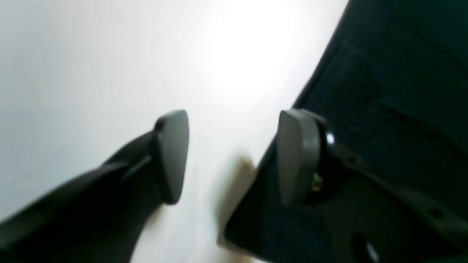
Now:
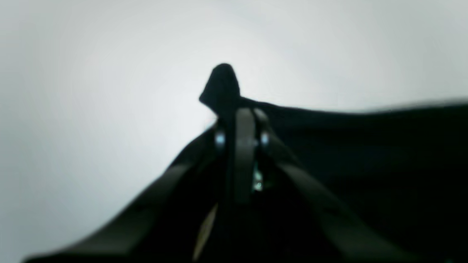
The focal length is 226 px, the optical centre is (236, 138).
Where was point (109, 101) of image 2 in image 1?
out of view
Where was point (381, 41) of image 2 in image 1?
out of view
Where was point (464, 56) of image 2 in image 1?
out of view
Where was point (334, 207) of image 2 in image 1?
on the gripper
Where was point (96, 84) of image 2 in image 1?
out of view
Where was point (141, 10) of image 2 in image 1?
out of view
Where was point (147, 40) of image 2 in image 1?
out of view
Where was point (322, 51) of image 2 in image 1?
out of view
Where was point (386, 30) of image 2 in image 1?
out of view
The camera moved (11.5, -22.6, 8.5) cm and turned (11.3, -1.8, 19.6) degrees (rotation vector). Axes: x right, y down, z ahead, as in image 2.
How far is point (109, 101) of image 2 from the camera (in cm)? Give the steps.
In image 1: out of view, so can't triangulate
Estimated depth ~ 15.8 cm
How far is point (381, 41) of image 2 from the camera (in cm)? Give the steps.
In image 1: out of view, so can't triangulate
Estimated depth ~ 16.6 cm
